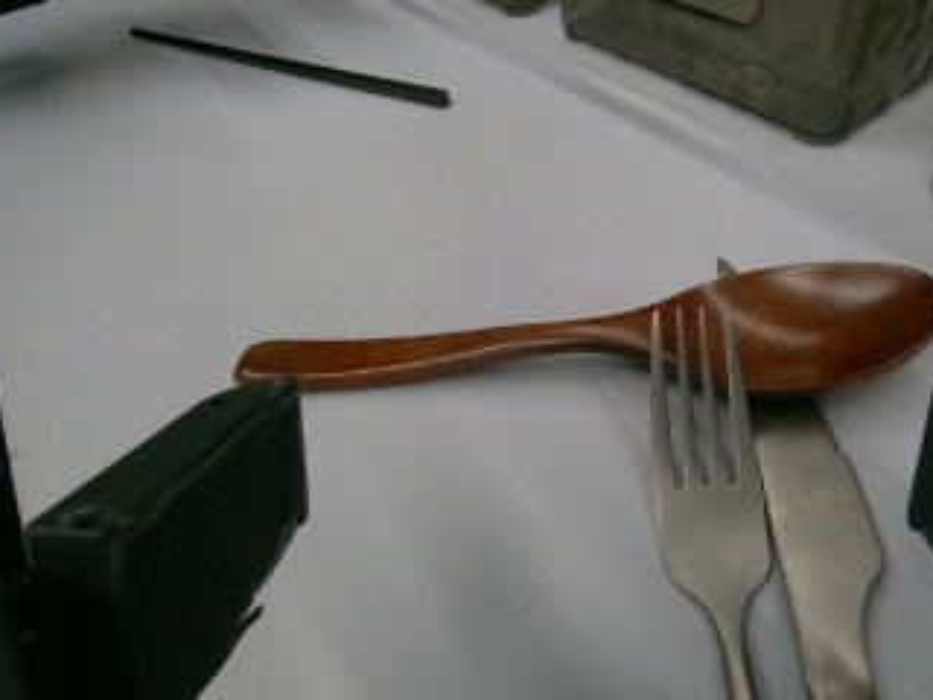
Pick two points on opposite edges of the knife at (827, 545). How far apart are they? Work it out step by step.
Physical size ≈ 2.1 cm
Edge pixels: (776, 557), (876, 535)
Size in the image = √((876 − 776)² + (557 − 535)²) = 102 px
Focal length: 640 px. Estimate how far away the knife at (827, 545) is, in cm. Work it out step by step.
Depth = focal length × physical size ÷ size in the image = 640 × 2.1 ÷ 102 = 13.2 cm
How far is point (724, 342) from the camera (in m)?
0.150
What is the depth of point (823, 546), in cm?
13.1
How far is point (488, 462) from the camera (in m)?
0.156
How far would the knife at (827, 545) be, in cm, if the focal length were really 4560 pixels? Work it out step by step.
Depth = focal length × physical size ÷ size in the image = 4560 × 2.1 ÷ 102 = 93.9 cm
